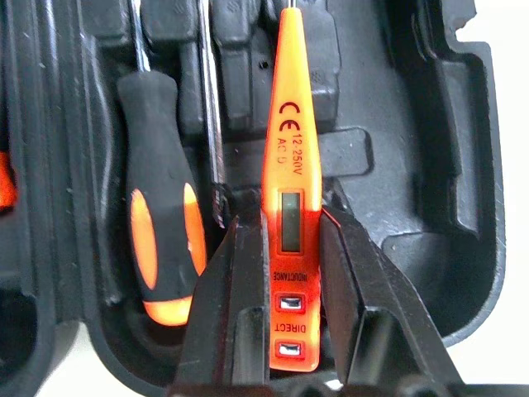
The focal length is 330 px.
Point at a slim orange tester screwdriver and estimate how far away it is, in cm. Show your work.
Location: (290, 165)
Opposite edges: (261, 188), (321, 188)
Size in pixels = 321 − 261 = 60 px
Real size ≈ 1.8 cm
Depth = focal length × real size / size in pixels = 330 × 1.8 / 60 = 9.9 cm
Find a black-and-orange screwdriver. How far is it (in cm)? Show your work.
Location: (161, 248)
Opposite edges: (127, 166), (185, 158)
Size in pixels = √((185 − 127)² + (166 − 158)²) = 59 px
Real size ≈ 1.8 cm
Depth = focal length × real size / size in pixels = 330 × 1.8 / 59 = 10.1 cm
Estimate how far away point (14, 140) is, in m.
0.097
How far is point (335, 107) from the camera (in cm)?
11.3
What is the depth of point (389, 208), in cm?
12.3
